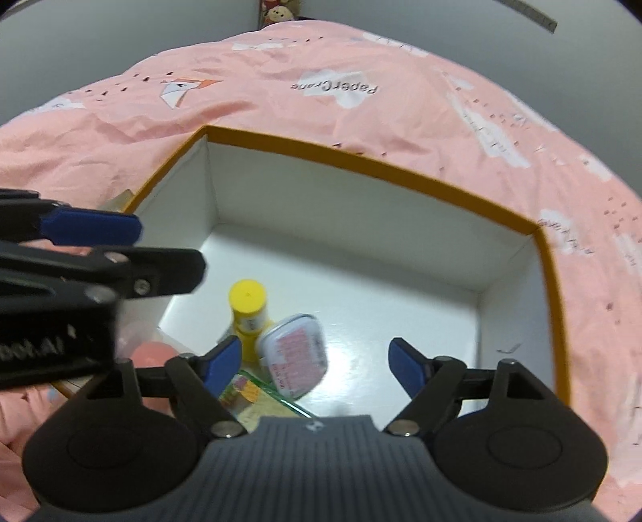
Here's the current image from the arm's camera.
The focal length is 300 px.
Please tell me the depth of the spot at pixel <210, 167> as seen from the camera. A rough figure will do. 25 cm
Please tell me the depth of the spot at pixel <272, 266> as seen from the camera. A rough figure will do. 28 cm
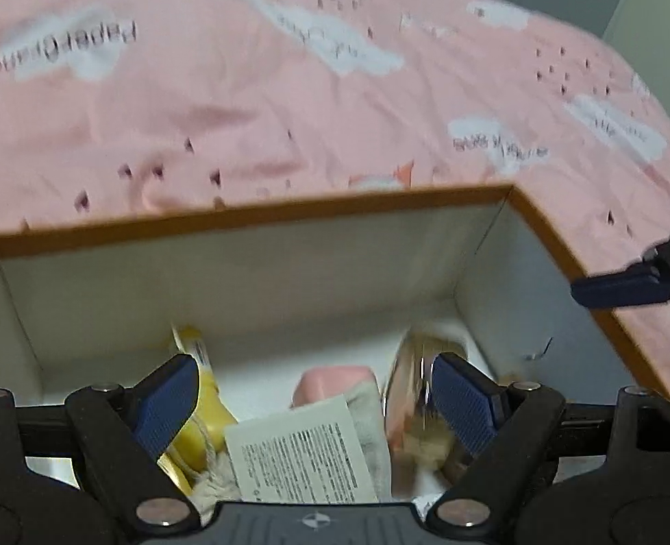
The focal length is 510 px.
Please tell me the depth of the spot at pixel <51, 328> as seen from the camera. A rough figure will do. 24 cm
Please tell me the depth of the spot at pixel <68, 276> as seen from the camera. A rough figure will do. 22 cm
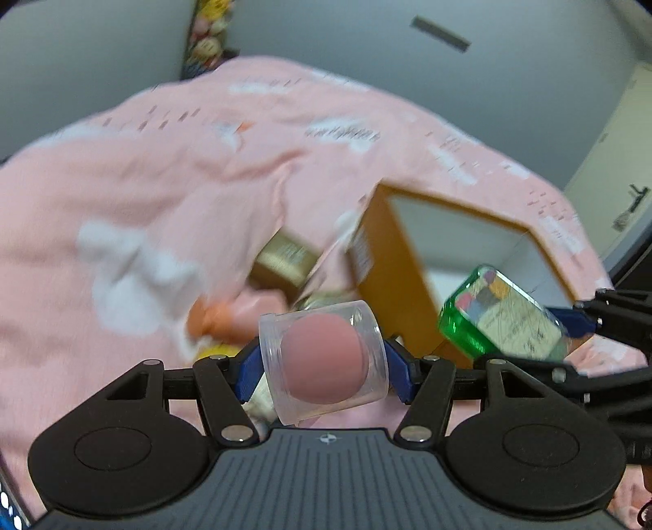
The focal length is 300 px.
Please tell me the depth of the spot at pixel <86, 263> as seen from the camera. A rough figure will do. 17 cm
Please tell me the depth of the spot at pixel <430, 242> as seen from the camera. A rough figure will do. 43 cm
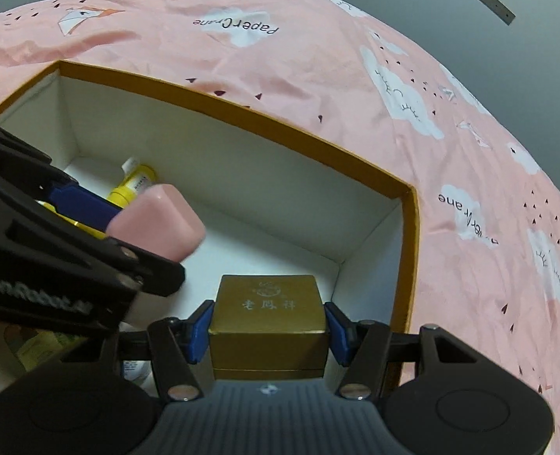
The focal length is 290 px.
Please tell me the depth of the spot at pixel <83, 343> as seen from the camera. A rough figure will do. 7 cm
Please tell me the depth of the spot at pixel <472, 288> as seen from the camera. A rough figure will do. 30 cm
